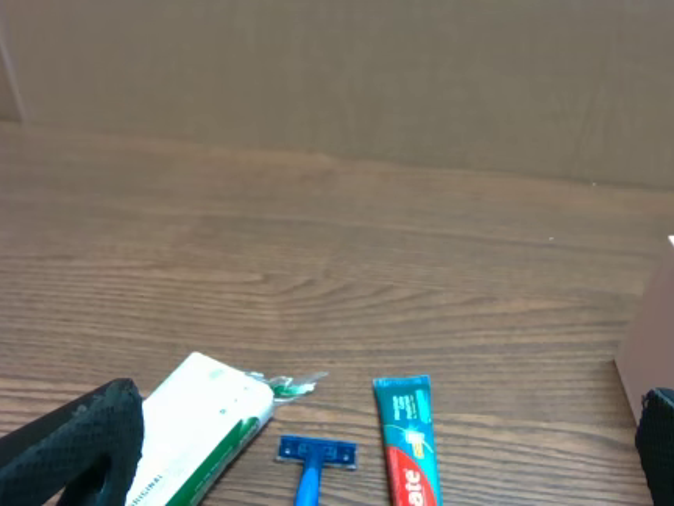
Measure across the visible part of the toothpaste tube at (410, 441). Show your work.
Physical size ≈ 2.7 cm
Edge pixels: (383, 444), (435, 439)
Size in pixels = sqrt((435 - 383)^2 + (444 - 439)^2) = 52 px
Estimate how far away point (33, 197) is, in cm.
46.1
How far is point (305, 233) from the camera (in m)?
0.459
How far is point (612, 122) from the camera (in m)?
0.590
